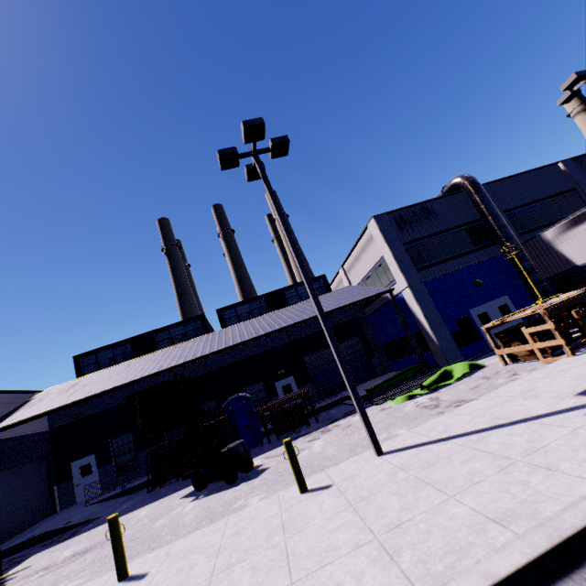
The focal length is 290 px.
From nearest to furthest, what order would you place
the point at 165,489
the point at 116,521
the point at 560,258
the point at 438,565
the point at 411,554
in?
the point at 438,565 < the point at 411,554 < the point at 116,521 < the point at 165,489 < the point at 560,258

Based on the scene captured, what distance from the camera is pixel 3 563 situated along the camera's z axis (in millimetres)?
12273

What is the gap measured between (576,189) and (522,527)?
90.6 ft

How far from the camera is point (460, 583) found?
9.62 feet

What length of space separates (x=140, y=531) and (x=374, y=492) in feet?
27.2

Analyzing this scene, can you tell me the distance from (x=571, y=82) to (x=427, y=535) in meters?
18.3

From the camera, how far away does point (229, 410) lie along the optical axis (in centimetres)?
1614

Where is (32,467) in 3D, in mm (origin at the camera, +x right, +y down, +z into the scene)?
(-15850, 10613, 17828)

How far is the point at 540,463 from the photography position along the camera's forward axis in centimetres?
439

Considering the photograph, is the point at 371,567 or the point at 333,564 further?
the point at 333,564

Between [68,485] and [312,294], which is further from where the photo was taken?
[68,485]

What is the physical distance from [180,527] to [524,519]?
8459 millimetres

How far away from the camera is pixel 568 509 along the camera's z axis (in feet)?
10.9

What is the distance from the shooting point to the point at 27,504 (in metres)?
16.7

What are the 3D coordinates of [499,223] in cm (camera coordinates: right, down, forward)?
(1293, -433, 1834)

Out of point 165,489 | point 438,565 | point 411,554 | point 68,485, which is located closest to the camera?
point 438,565

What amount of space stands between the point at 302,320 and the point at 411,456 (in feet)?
37.6

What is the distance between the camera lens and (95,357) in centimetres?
2448

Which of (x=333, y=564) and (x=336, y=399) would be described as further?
(x=336, y=399)

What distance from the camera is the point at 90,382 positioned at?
1852 centimetres

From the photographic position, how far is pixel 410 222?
63.0 ft

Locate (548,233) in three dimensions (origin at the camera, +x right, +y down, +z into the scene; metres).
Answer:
(14.80, -3.43, 17.00)

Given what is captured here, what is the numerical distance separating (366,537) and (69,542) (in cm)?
1363
